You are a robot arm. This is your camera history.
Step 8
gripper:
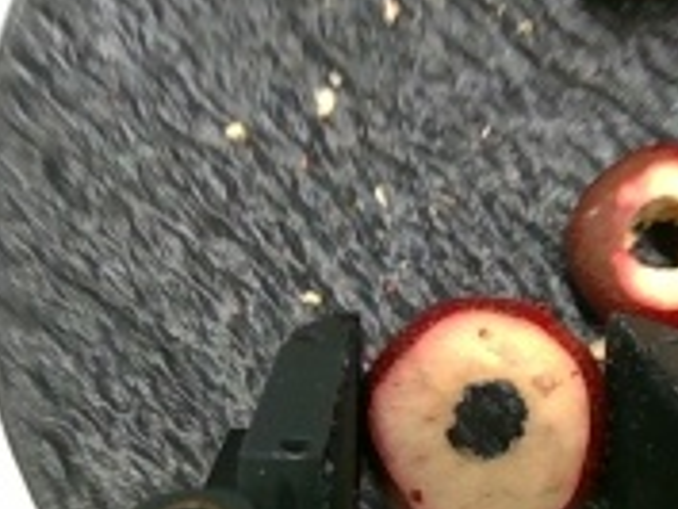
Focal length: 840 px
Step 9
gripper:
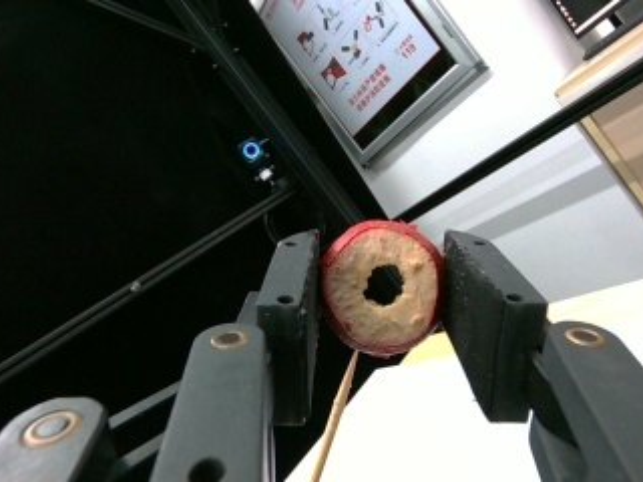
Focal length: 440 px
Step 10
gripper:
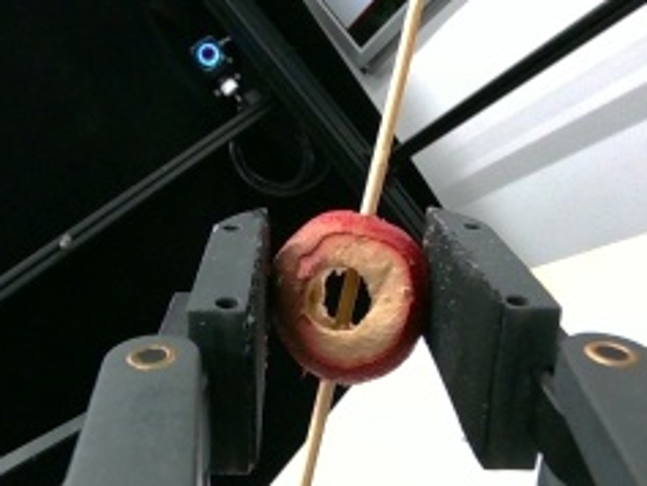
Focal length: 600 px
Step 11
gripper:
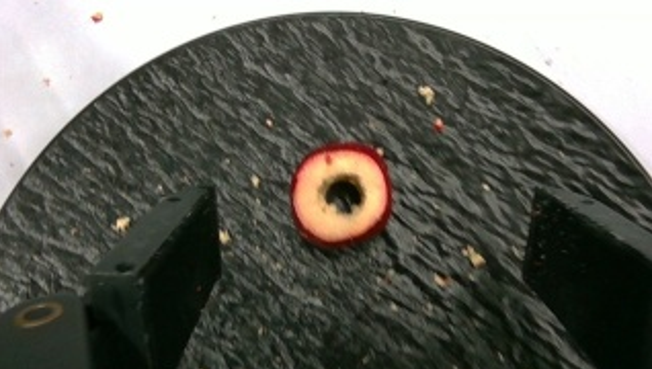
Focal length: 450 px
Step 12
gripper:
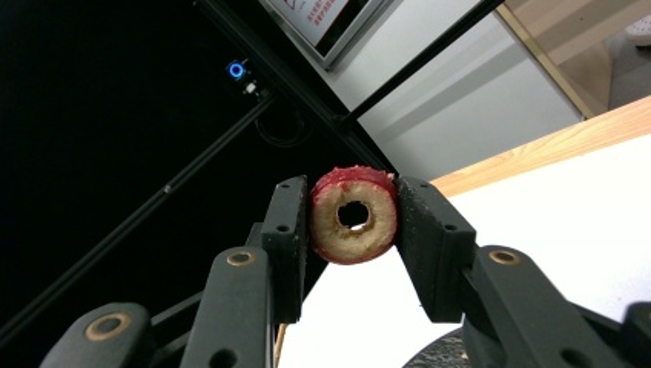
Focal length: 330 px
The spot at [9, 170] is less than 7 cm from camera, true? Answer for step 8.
No
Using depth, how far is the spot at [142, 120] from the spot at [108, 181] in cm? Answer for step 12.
25.9 cm
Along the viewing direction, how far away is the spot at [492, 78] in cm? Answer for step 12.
133.0 cm
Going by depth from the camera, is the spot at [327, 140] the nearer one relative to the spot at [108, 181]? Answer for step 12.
No
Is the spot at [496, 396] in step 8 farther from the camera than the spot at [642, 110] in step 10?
No
